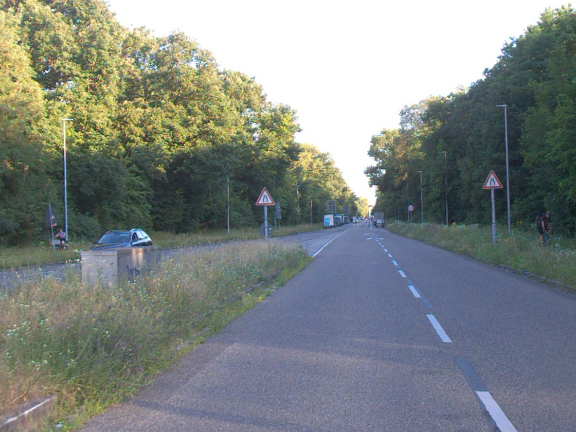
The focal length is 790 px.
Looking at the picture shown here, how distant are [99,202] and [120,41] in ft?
40.6

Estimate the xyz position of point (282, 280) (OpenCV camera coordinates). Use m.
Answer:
(-0.13, 1.50, 19.22)

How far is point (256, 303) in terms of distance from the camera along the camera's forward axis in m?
14.6

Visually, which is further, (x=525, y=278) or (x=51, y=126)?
(x=51, y=126)

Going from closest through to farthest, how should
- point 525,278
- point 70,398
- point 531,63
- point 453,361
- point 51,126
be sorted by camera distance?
point 70,398
point 453,361
point 525,278
point 531,63
point 51,126

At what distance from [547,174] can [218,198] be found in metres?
41.1

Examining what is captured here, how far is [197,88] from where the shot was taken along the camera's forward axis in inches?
3104

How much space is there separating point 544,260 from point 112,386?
55.6ft

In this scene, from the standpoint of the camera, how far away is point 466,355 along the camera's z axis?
9071 millimetres

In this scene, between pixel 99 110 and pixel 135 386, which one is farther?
pixel 99 110

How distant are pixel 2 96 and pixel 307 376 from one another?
43982 mm

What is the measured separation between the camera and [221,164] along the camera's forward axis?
74516 millimetres

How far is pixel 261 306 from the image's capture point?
14.5 meters

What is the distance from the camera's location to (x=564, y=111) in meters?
33.5

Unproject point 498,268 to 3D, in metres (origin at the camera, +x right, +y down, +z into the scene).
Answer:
(6.99, 1.66, 25.68)

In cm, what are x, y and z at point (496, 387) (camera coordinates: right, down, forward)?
(195, 153, 724)

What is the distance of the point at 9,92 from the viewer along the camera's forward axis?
49.6 metres

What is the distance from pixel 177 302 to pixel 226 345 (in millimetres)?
1253

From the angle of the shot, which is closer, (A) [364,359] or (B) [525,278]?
(A) [364,359]

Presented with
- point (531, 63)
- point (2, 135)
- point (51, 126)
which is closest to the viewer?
point (2, 135)

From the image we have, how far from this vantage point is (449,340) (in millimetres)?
10099

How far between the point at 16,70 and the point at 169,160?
63.1ft

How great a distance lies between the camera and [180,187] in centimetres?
7829
